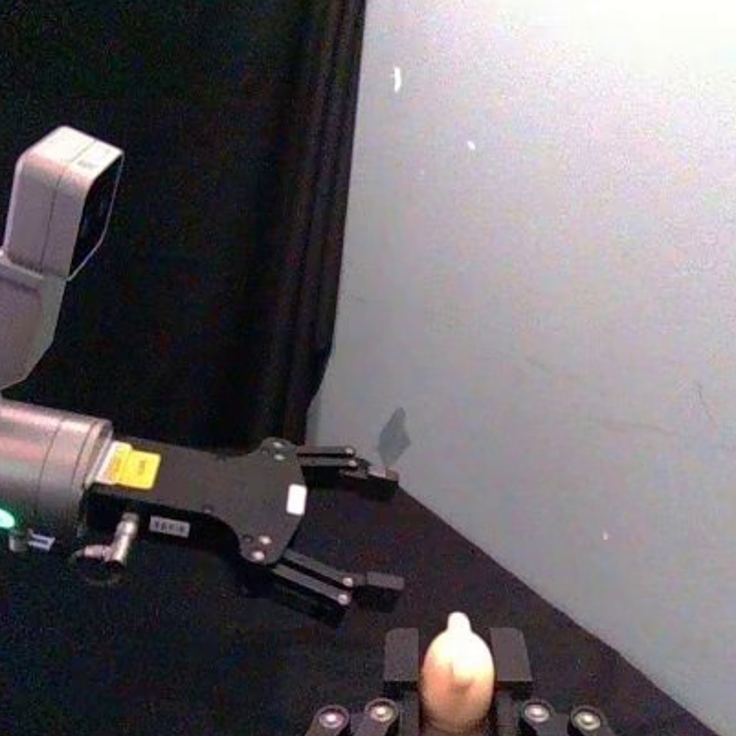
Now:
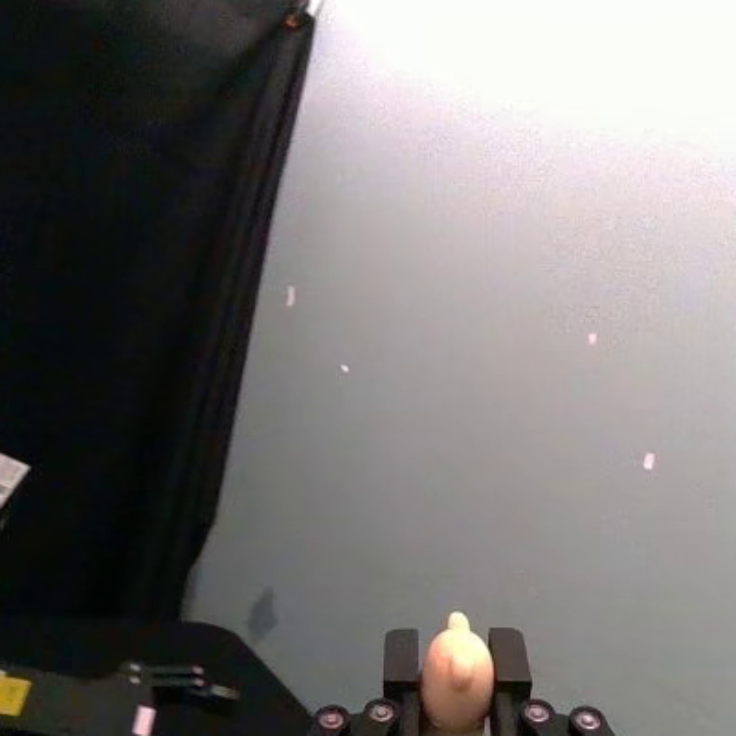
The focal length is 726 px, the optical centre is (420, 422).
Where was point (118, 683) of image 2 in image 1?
[262, 460]
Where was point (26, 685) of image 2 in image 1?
[156, 459]
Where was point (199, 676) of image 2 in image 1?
[351, 456]
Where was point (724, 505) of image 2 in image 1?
out of view
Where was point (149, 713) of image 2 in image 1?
[301, 491]
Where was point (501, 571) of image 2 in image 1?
[694, 342]
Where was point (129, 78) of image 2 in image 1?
out of view
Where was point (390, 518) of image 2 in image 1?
[539, 306]
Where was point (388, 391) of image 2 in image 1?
[527, 159]
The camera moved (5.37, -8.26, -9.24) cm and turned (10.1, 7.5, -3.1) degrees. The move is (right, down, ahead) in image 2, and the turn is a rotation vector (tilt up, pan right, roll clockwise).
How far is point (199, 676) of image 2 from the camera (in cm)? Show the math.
In image 1: (351, 456)
Lens distortion: small
With the camera's turn undone = (351, 456) rotated by (-10.1, -7.5, 3.1) degrees = (245, 582)
Shift in y = 582 - 676 = -94 px
Pixels from centre = 582 - 422 = 160 px
Depth = (focal length · move down - pixels from centre · move ahead) / shift = (726 · (-8.26) - 160 · (-9.24)) / (-94) = (-5996.76 - (-1478.4)) / (-94) = -4518.36 / (-94) = 48.1 cm
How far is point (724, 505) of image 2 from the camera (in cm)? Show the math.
In image 1: out of view, so can't triangulate
Depth ≈ 46.8 cm
